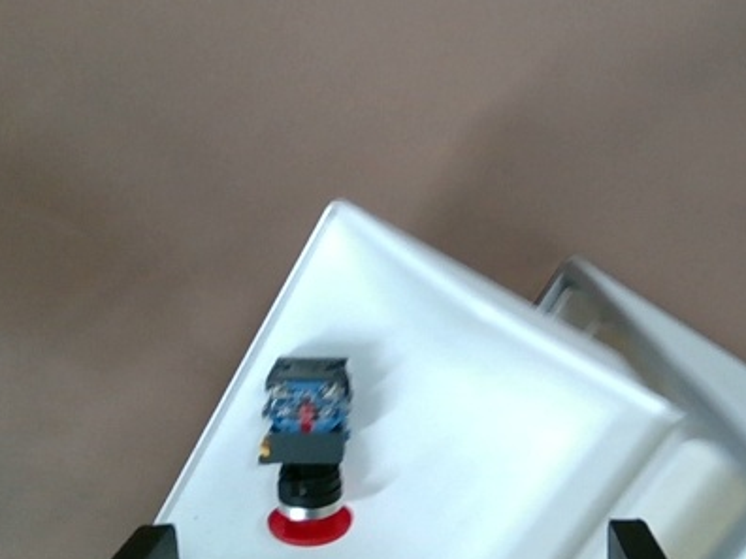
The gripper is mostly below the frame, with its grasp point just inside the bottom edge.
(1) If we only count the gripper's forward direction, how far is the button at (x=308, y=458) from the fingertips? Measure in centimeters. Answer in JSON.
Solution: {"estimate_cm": 14.8}
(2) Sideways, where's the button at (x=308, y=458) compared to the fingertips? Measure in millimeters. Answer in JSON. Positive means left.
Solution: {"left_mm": 46}
